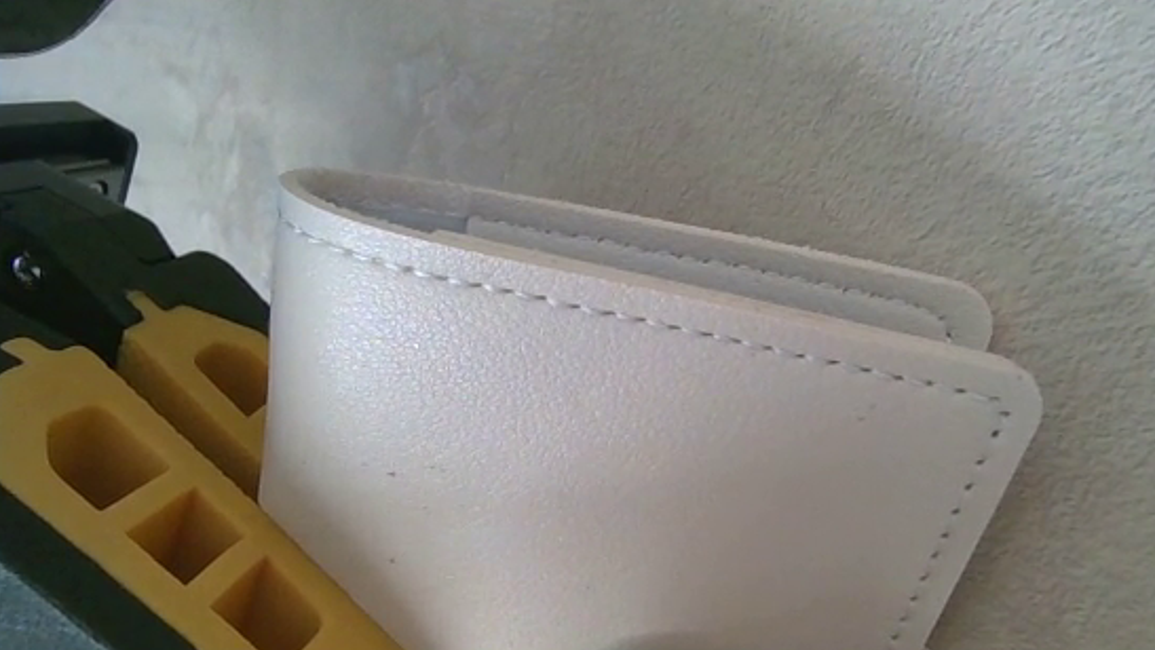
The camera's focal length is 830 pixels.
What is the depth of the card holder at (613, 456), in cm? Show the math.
Real size ≈ 7.4 cm
Edges: (267, 431), (971, 548)
Apparent size = sqrt((971 - 267)^2 + (548 - 431)^2) = 714 px
Distance from the camera = focal length * real size / apparent size = 830 * 7.4 / 714 = 8.6 cm
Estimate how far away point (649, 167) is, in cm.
11.8
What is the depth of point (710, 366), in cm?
7.5
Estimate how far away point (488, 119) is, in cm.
14.2
